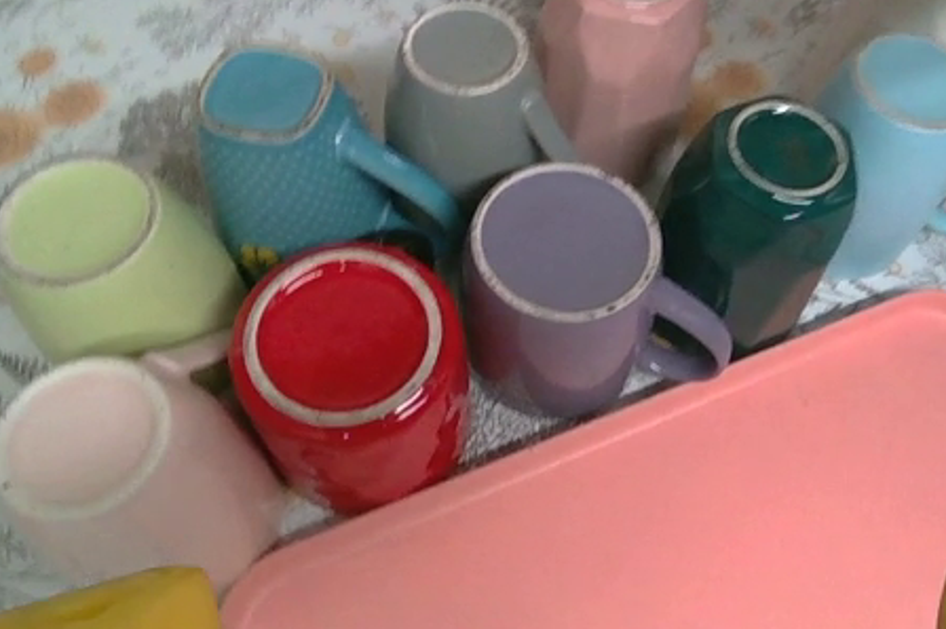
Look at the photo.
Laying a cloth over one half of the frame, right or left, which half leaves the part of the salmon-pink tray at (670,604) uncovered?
left
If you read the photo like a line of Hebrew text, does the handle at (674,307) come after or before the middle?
before
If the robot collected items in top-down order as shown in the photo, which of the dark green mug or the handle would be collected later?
the handle
